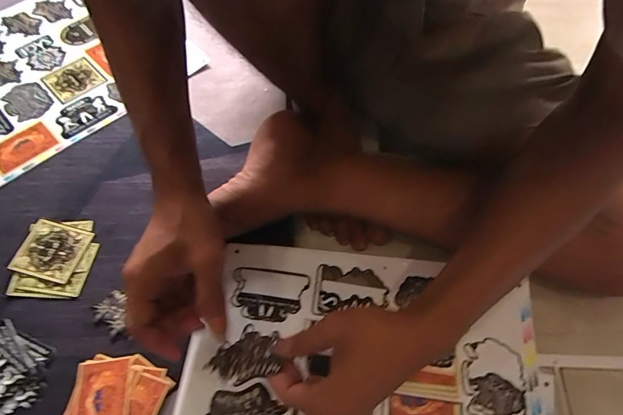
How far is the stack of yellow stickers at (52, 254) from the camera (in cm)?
41.9
